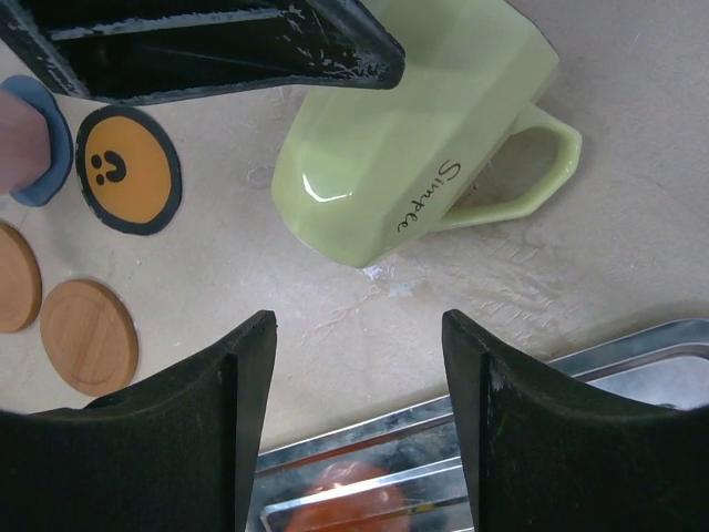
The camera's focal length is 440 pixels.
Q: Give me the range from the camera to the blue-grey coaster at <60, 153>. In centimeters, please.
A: 30.1 centimeters
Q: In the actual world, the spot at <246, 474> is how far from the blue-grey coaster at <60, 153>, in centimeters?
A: 29.5 centimeters
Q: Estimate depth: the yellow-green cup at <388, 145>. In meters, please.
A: 0.152 meters
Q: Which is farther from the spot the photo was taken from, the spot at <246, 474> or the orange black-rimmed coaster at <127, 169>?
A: the orange black-rimmed coaster at <127, 169>
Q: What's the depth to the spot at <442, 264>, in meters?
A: 0.231 meters
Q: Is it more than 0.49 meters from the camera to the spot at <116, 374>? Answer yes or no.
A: no
